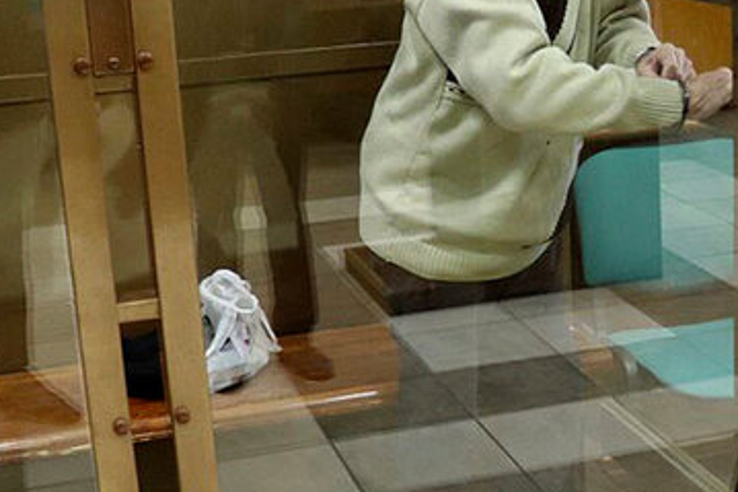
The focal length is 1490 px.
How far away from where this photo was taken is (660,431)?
83.7 inches

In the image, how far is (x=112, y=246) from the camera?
1780 millimetres

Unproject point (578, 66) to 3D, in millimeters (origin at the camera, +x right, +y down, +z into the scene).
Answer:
(270, -231, 1910)

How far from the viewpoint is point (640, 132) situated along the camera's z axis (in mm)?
1967

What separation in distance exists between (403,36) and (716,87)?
1.42 feet

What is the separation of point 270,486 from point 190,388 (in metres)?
0.20

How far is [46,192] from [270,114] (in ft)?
0.91

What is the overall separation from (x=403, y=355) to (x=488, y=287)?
0.47ft

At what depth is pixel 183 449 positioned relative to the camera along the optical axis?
1.86 m

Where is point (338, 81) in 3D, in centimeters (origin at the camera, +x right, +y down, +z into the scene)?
(-4, -20, 186)

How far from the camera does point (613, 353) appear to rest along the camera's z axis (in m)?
2.06

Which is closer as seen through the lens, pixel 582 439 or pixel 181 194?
pixel 181 194

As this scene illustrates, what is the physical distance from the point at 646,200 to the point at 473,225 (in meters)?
0.24

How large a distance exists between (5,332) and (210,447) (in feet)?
0.92

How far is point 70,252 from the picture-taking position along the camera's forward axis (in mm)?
1771

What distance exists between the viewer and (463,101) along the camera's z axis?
74.4 inches

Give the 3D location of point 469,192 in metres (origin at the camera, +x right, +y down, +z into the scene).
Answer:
(0.13, -0.07, 1.93)

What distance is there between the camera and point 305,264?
6.21ft

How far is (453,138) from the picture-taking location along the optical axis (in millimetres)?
1907
